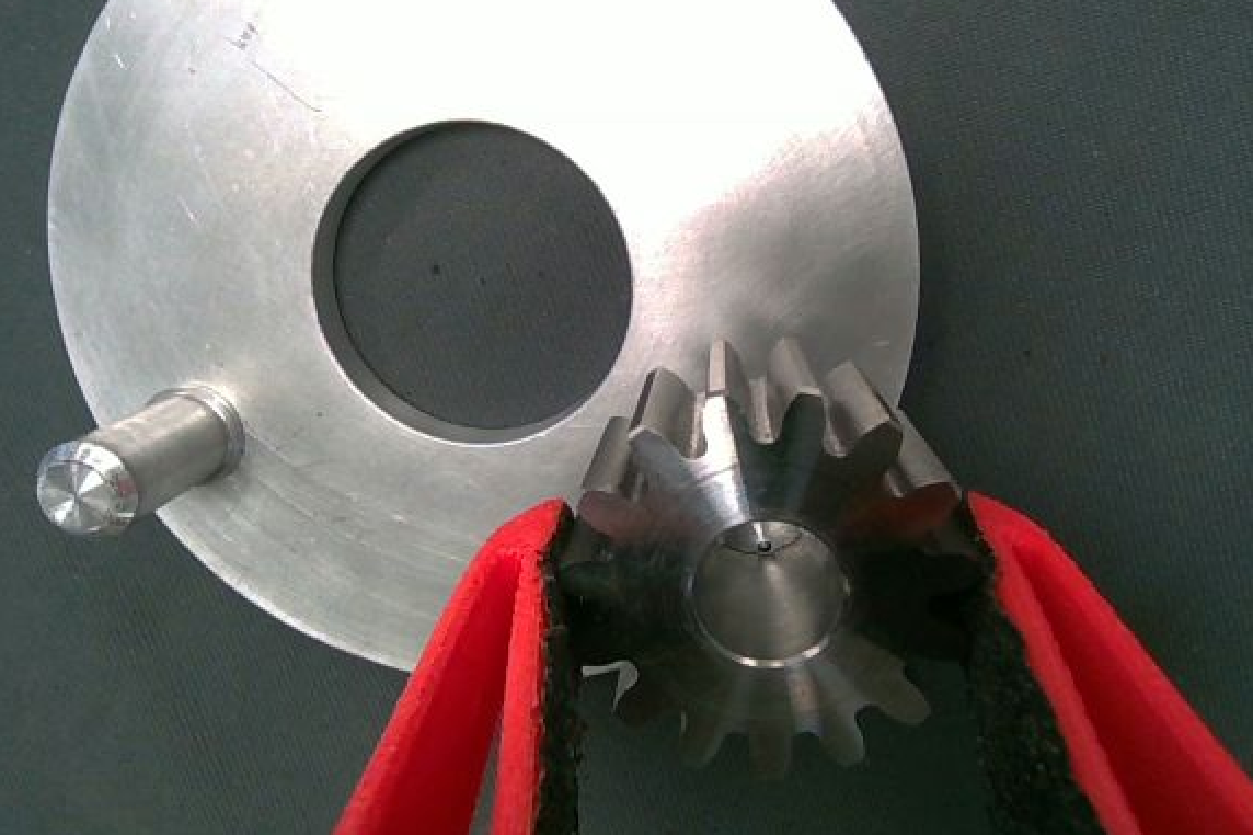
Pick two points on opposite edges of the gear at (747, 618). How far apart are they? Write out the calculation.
Actual size ≈ 4.5 cm
Opposite edges: (692, 761), (847, 365)
Size in the image = √((847 − 692)² + (761 − 365)²) = 425 px
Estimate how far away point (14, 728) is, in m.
0.157
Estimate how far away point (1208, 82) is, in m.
0.122
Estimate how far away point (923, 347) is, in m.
0.132
